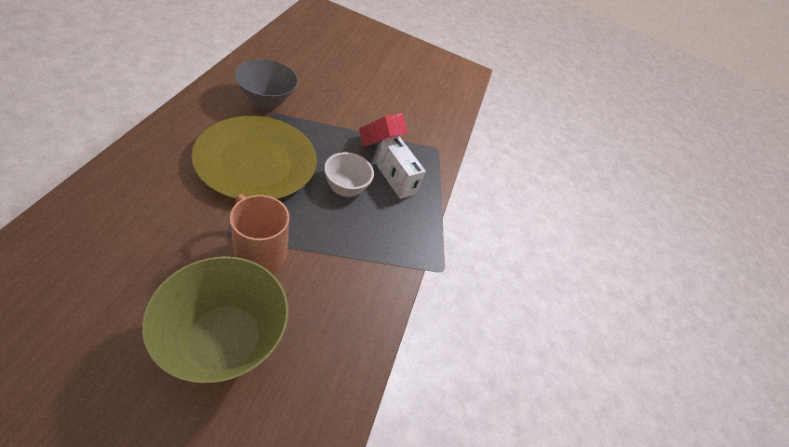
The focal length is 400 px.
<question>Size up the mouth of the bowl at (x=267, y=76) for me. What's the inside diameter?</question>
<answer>5 in</answer>
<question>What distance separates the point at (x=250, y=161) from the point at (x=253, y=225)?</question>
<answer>7 in</answer>
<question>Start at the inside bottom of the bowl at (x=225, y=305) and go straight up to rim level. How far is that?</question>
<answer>3 in</answer>
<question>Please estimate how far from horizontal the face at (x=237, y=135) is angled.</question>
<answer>19°</answer>
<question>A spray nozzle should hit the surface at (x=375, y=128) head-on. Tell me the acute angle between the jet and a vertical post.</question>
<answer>90°</answer>
